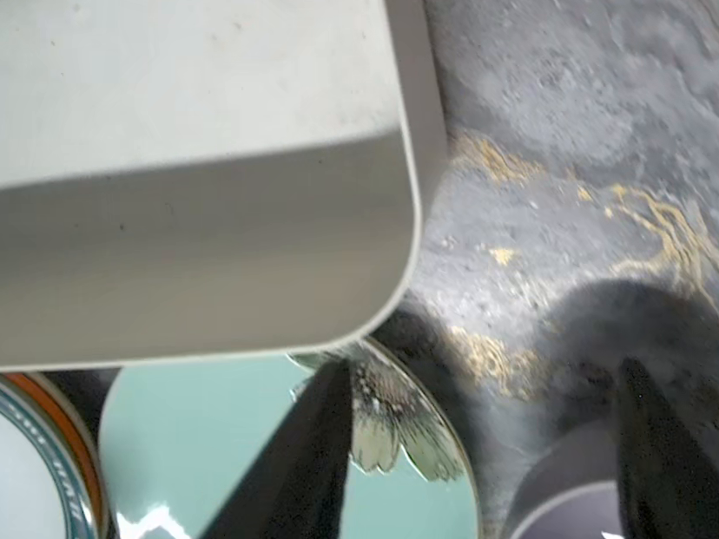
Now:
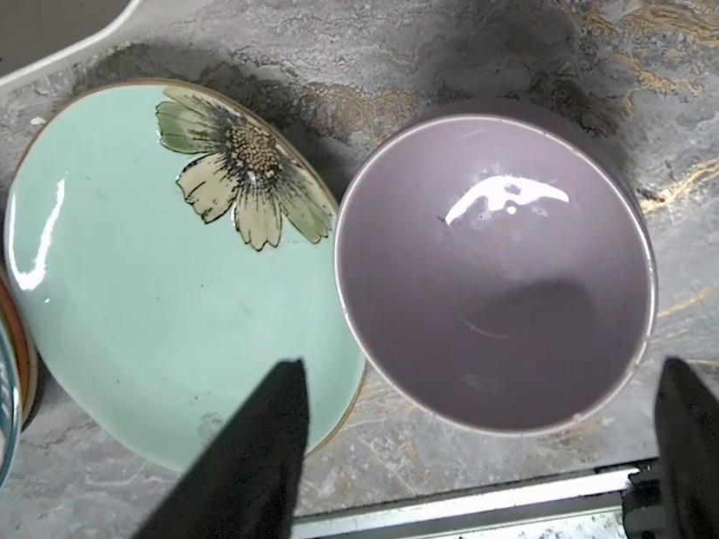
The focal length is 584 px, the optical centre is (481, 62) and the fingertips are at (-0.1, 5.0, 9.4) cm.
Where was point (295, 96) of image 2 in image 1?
[432, 334]
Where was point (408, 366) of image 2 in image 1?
out of view
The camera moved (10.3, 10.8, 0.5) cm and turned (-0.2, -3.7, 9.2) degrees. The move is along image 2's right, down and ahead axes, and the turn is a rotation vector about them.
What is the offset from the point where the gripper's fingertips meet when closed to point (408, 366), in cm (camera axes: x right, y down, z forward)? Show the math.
Match in image 1: out of view, so can't triangulate
Depth: about 22.2 cm
Right of the camera: about -2.8 cm
Down from the camera: about 10.9 cm
From the fingertips = (right, down, depth) - fingertips = (-2.8, 10.9, 22.2) - (-0.1, 5.0, 9.4) = (-2.7, 5.9, 12.8) cm
Would closing now pinch that exact spot? no
